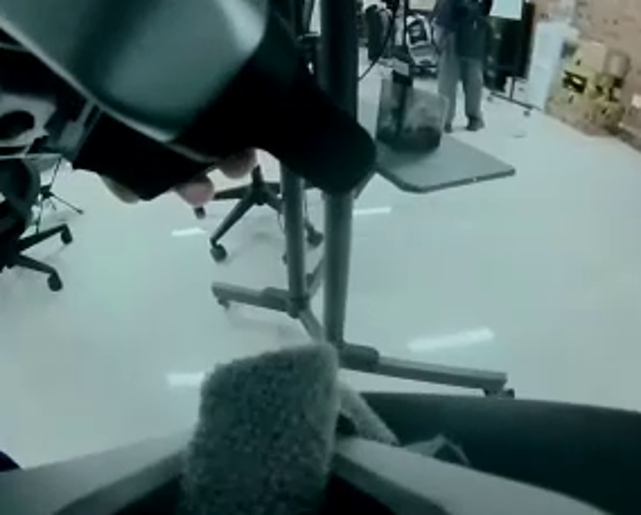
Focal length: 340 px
What depth would a depth sensor at the camera report for point column 517, row 93? Roughly is fine. Answer in a sentence. It's about 3195 millimetres away.
Compute the depth of point column 71, row 348 in camera coordinates. Roughly is fine. Tell me briefly. 948 millimetres.
Checking: how far is point column 253, row 317 from point column 71, row 348? Roughly is fine. Answer in a sentence. I'd say 648 millimetres.
Range to point column 253, row 317? Roughly is fine. Answer in a sentence. I'd estimate 1086 millimetres.
Camera distance of point column 463, row 238? Roughly is fine. Tell me briefly. About 1440 millimetres from the camera.
